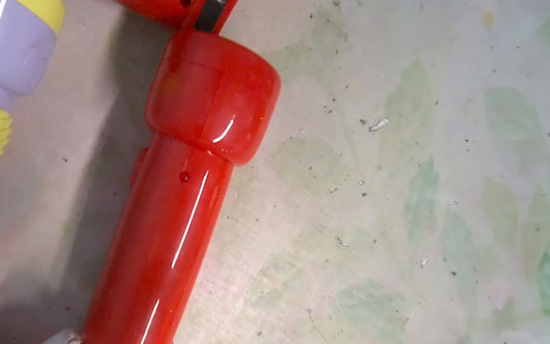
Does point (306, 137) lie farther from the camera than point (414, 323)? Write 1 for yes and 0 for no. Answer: 0
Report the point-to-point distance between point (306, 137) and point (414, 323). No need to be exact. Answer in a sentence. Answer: From point (306, 137) to point (414, 323) it is 12 cm.
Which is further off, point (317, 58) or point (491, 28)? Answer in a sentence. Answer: Of point (317, 58) and point (491, 28), the one farther from the camera is point (491, 28).
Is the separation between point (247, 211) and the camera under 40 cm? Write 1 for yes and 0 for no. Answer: 1
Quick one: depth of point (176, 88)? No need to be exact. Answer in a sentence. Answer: Seen from the camera, point (176, 88) lies at a depth of 11 cm.
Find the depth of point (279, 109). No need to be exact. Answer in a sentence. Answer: Seen from the camera, point (279, 109) lies at a depth of 17 cm.
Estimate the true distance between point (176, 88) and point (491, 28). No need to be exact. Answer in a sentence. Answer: As the crow flies, point (176, 88) to point (491, 28) is 18 cm.
